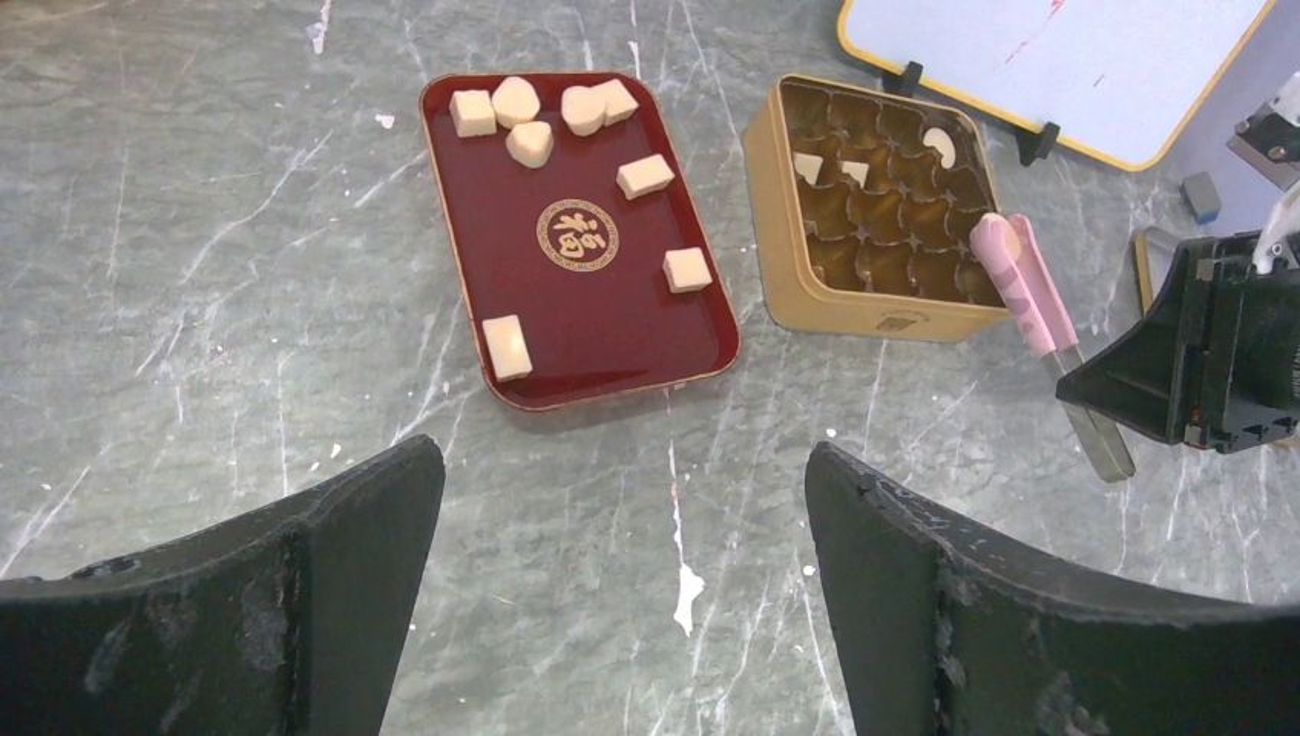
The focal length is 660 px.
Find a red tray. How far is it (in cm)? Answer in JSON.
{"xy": [620, 336], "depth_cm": 42.8}
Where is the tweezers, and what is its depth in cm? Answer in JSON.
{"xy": [1004, 244], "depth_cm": 42.4}
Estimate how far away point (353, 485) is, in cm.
10.8
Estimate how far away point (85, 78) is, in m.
0.38
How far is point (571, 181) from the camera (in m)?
0.46
